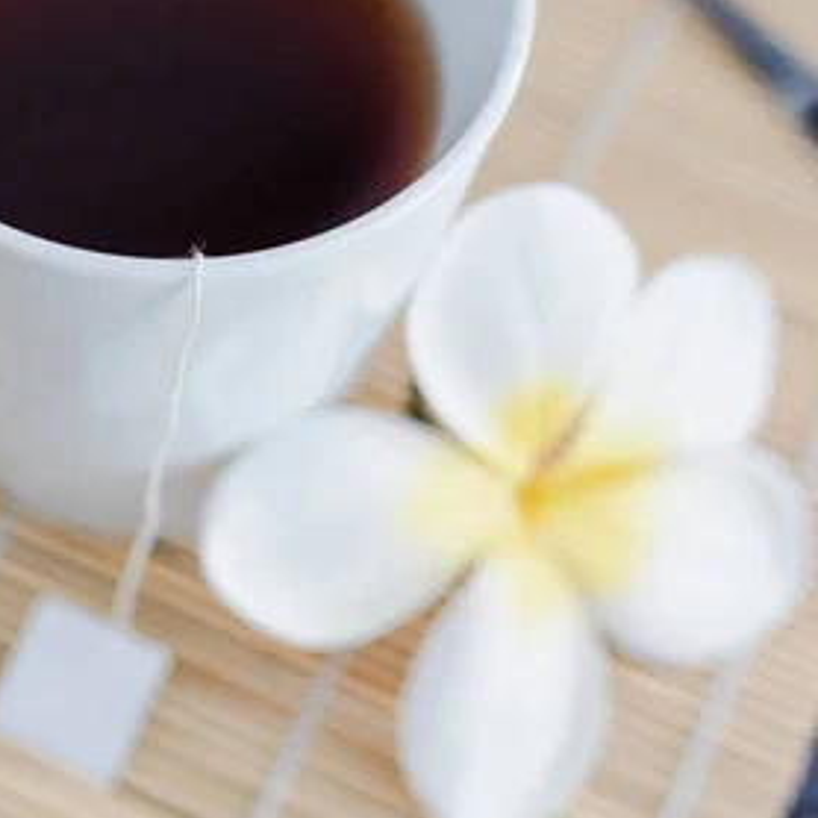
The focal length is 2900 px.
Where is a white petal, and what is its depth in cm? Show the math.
Position in the image: (345, 528)
Endpoints: (204, 566), (501, 481)
Apparent span = √((501 - 204)² + (566 - 481)²) = 309 px
Real span ≈ 3.7 cm
Distance from the camera = focal length · real span / apparent span = 2900 · 3.7 / 309 = 34.7 cm
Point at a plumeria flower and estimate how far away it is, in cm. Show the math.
Position in the image: (531, 504)
Endpoints: (401, 757), (719, 257)
Apparent span = √((719 - 401)² + (757 - 257)²) = 593 px
Real span ≈ 7.2 cm
Distance from the camera = focal length · real span / apparent span = 2900 · 7.2 / 593 = 35.2 cm
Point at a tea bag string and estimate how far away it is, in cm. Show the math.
Position in the image: (160, 460)
Endpoints: (125, 625), (201, 251)
Apparent span = √((201 - 125)² + (625 - 251)²) = 382 px
Real span ≈ 4.7 cm
Distance from the camera = focal length · real span / apparent span = 2900 · 4.7 / 382 = 35.7 cm
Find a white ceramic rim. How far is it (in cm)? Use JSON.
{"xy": [222, 263], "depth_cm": 29.9}
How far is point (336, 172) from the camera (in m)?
0.35
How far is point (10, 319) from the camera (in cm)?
31.2
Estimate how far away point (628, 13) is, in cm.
40.1
